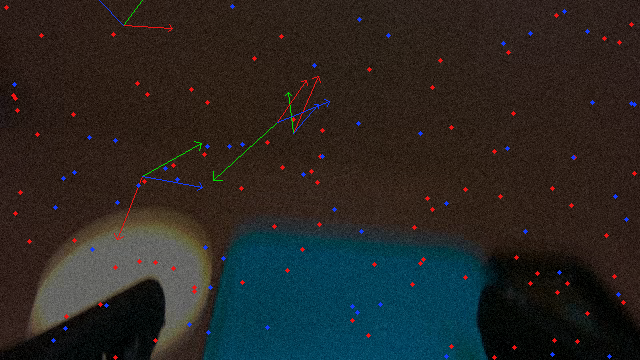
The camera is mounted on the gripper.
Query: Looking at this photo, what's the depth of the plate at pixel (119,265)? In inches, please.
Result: 16.6 inches
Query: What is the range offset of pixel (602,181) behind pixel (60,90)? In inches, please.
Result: 7.8 inches
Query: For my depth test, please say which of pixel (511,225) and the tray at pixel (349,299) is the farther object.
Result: pixel (511,225)
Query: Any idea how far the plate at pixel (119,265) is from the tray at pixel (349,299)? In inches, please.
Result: 12.2 inches
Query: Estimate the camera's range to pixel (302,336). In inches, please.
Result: 15.8 inches
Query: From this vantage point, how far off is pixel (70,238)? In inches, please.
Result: 17.5 inches
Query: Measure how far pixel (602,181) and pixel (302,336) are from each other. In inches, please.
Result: 33.4 inches
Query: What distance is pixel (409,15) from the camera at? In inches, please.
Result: 21.2 inches
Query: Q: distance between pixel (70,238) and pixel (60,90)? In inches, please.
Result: 12.9 inches
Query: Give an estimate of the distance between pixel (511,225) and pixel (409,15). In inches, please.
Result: 17.9 inches
